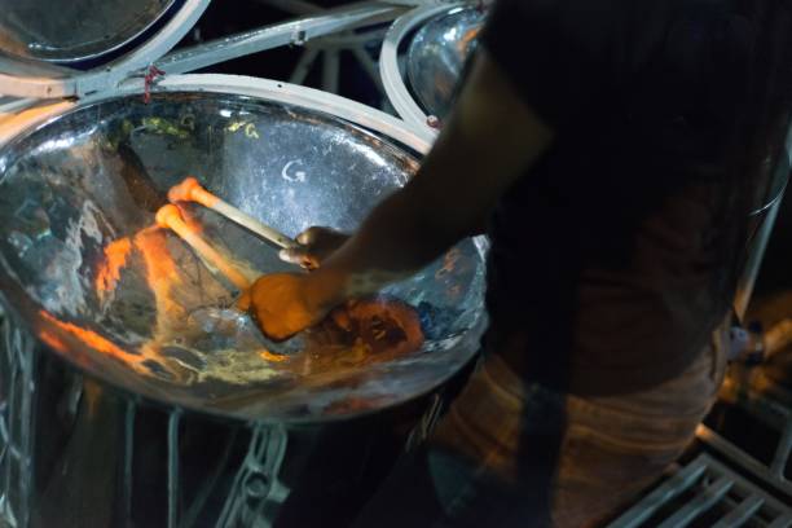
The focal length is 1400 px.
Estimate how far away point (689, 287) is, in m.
1.053
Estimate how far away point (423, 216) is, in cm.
99.1
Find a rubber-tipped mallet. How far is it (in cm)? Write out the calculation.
Location: (227, 211)
Edge pixels: (175, 185), (295, 246)
Apparent size = √((295 − 175)² + (246 − 185)²) = 135 px
Physical size ≈ 14.0 cm
Distance from the camera = focal length × physical size ÷ apparent size = 1400 × 14.0 ÷ 135 = 145.2 cm
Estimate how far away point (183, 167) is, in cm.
150.4
